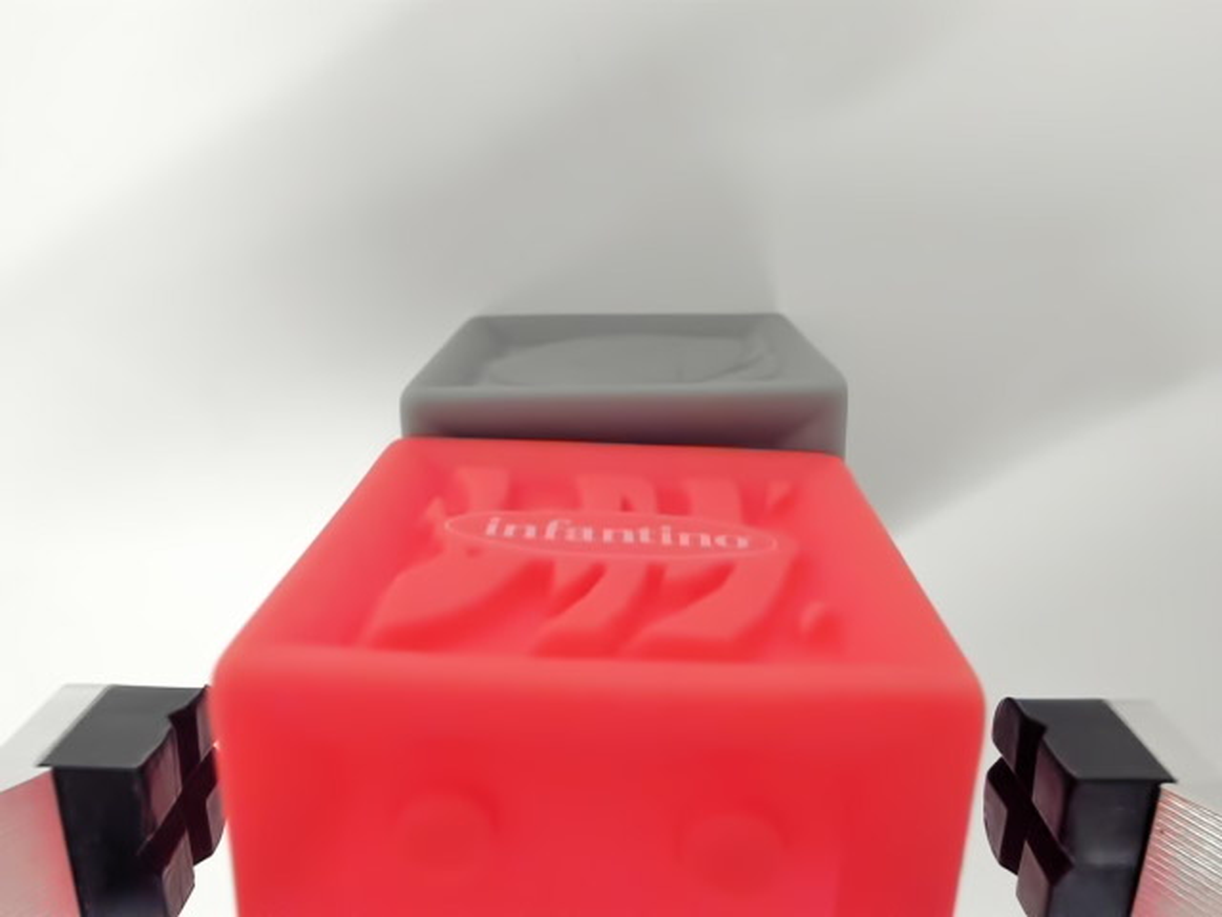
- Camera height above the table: 6.5 in
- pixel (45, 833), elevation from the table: 3.7 in
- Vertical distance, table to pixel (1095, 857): 3.4 in
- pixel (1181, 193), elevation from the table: 0.0 in
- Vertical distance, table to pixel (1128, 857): 3.4 in
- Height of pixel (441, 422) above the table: 2.0 in
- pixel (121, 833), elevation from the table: 3.6 in
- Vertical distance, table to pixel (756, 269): 0.0 in
